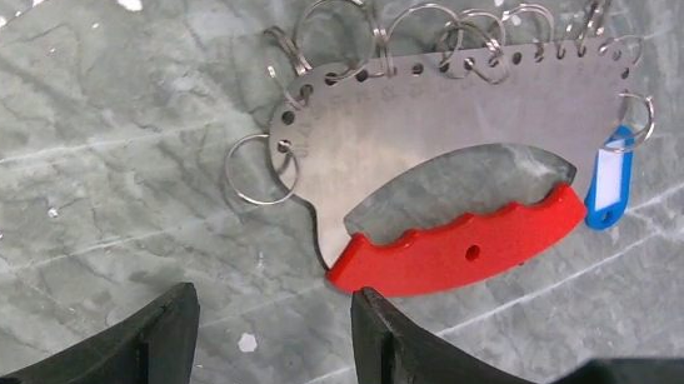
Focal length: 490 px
What side-to-side motion aligns the claw with the blue key at (606, 181)?
13.8 cm right
Where along the depth axis is the blue key at (606, 181), counting from the camera?
21.0 cm
